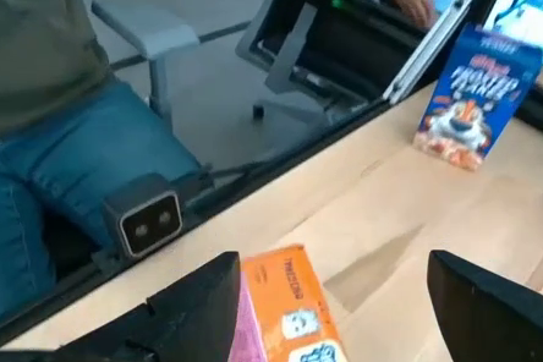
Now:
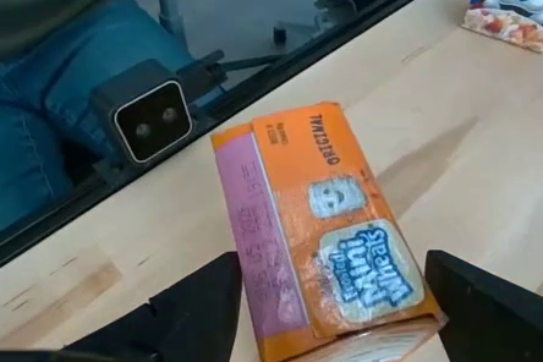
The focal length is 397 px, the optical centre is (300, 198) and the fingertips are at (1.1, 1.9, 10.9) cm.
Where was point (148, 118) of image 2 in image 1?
[147, 220]
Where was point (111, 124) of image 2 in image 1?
[117, 226]
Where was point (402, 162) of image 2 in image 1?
[357, 264]
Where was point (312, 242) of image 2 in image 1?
[283, 357]
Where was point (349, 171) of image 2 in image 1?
[310, 304]
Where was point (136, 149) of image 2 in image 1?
[133, 246]
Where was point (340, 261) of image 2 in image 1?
out of view
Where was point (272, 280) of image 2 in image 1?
out of view
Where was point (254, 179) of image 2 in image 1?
[245, 308]
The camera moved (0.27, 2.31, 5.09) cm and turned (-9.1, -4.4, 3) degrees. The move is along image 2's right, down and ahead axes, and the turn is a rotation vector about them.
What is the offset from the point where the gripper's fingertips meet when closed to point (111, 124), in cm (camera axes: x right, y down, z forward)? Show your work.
Match in image 1: (117, 226)
Lens distortion: small
Corrected for the turn = (117, 226) rotated by (9.1, 4.4, -3) degrees = (153, 171)
Shift in y = 171 − 124 = 47 px
Pixels from centre = 171 − 198 = -27 px
Depth = (focal length × move down − pixels from centre × move ahead) ÷ shift = (397 × 2.31 − (-27) × 5.09) ÷ 47 = (917.07 − (-137.43)) ÷ 47 = 1054.5 ÷ 47 = 22.4 cm
Right of the camera = (x − centre x) × depth ÷ focal length = (111 − 300) × 22.4 ÷ 397 = -10.7 cm
Down from the camera = (y − centre y) × depth ÷ focal length = (124 − 198) × 22.4 ÷ 397 = -4.2 cm
From the fingertips = (right, down, depth) − fingertips = (-10.7, -4.2, 22.4) − (1.1, 1.9, 10.9) = (-11.8, -6.1, 11.5) cm
Would the fingertips close on that exact spot? no
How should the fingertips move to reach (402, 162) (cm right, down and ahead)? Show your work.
Match in image 1: (357, 264)
Lens distortion: small
Corrected for the turn = (357, 264) rotated by (9.1, 4.4, -3) degrees = (389, 197)
Shift in y = 197 − 162 = 35 px
Pixels from centre = 197 − 198 = -1 px
Depth = (focal length × move down − pixels from centre × move ahead) ÷ shift = (397 × 2.31 − (-1) × 5.09) ÷ 35 = (917.07 − (-5.09)) ÷ 35 = 922.16 ÷ 35 = 26.3 cm
Right of the camera = (x − centre x) × depth ÷ focal length = (402 − 300) × 26.3 ÷ 397 = 6.8 cm
Down from the camera = (y − centre y) × depth ÷ focal length = (162 − 198) × 26.3 ÷ 397 = -2.4 cm
From the fingertips = (right, down, depth) − fingertips = (6.8, -2.4, 26.3) − (1.1, 1.9, 10.9) = (5.7, -4.3, 15.4) cm
Would the fingertips close on that exact spot? no
